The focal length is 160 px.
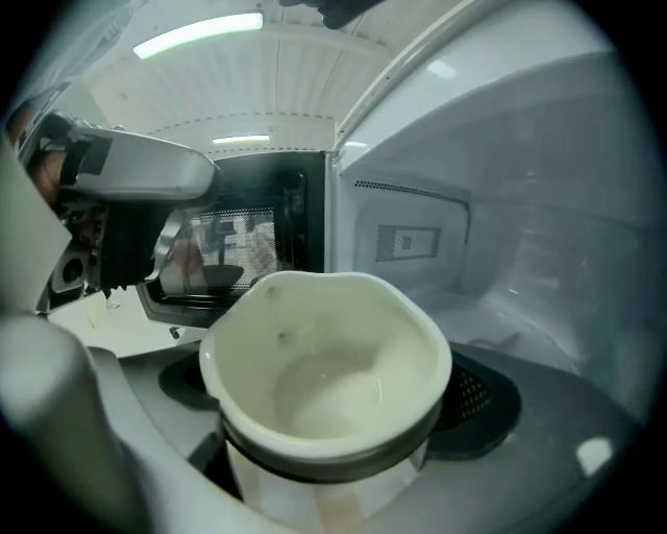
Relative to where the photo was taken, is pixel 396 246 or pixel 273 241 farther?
pixel 396 246

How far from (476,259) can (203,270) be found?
1.481 ft

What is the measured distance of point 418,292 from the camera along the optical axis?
9.40 inches

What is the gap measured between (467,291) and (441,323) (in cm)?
12.3

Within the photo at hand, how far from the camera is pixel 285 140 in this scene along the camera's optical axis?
3.123 meters

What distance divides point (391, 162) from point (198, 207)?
22.5 centimetres

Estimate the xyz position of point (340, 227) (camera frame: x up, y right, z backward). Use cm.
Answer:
(3.9, 0.9, -17.0)

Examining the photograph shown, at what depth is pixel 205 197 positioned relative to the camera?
0.156m

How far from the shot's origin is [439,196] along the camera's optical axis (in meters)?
0.195

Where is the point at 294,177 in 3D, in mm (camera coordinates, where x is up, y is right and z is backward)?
(94, -41, -158)

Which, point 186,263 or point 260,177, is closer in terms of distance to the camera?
point 260,177

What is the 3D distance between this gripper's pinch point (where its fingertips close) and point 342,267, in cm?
9.5

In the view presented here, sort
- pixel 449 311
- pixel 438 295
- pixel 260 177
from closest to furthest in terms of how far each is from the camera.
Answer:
pixel 260 177, pixel 449 311, pixel 438 295

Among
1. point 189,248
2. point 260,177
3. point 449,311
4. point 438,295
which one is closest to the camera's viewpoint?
point 260,177

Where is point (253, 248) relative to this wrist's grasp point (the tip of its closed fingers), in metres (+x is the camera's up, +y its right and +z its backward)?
(0.072, -0.094, -0.085)

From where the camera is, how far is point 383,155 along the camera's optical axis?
99 mm

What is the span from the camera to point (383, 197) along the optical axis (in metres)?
0.175

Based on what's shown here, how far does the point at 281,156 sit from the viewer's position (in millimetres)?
148

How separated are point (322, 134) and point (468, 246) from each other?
3860 mm

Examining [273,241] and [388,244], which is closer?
[273,241]

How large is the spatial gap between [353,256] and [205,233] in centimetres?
19.7

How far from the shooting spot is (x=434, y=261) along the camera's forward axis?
260 mm

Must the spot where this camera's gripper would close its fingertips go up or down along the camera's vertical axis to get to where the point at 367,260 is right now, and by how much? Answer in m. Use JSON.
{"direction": "up", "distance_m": 0.058}

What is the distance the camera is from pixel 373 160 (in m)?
0.110

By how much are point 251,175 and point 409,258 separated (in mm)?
252

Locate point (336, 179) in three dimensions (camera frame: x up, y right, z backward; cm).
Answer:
(8.9, 0.5, -15.6)

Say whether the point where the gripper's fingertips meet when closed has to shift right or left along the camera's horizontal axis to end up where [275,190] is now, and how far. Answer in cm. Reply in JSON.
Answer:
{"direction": "left", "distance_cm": 5.6}
